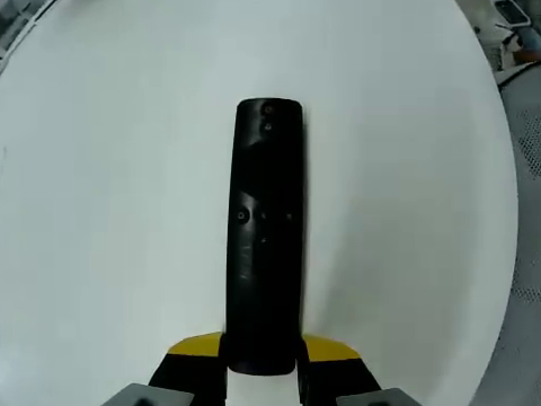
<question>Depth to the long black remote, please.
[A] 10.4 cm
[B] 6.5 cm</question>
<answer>[A] 10.4 cm</answer>
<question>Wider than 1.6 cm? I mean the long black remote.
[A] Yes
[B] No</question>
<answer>[A] Yes</answer>
